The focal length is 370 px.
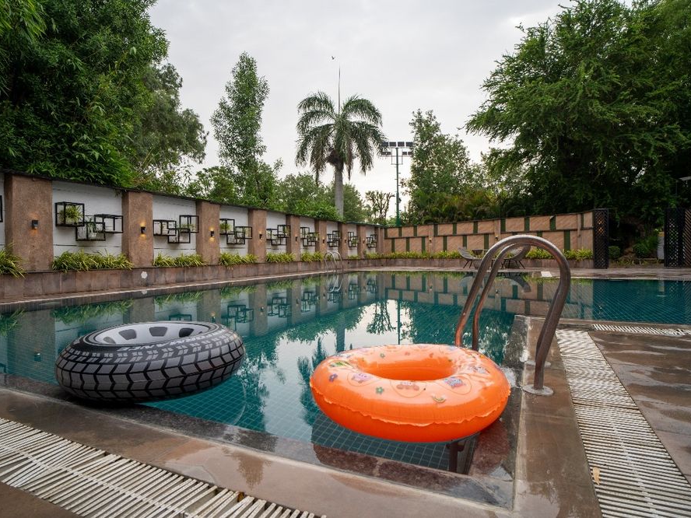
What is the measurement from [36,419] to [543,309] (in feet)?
20.8

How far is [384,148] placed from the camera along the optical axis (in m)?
21.8

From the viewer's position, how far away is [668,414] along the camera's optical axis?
2007 mm

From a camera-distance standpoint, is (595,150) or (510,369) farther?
(595,150)

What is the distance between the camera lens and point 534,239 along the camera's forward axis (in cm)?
234

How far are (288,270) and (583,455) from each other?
14.1m

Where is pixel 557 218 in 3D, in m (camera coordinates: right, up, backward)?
(10.44, 1.97, -17.87)

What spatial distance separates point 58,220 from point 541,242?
10.8m

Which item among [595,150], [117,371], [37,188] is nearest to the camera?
[117,371]

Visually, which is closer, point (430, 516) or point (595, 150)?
point (430, 516)

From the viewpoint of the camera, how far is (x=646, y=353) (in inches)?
125

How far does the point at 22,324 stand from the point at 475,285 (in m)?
6.44

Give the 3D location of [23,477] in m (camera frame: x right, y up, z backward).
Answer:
(-1.31, -0.89, -1.50)

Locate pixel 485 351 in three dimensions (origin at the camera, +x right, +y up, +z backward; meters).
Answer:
(1.57, -1.04, -4.08)

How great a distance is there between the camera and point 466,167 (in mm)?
31406

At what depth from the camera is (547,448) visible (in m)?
1.66

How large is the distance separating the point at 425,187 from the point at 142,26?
21715mm

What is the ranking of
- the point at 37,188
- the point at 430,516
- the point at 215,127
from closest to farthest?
the point at 430,516 → the point at 37,188 → the point at 215,127

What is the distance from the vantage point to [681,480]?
4.75 ft

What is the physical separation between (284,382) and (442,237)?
64.8 feet

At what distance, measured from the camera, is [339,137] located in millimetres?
20724

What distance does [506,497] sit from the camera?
1337 mm

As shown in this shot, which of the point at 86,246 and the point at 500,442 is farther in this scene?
the point at 86,246
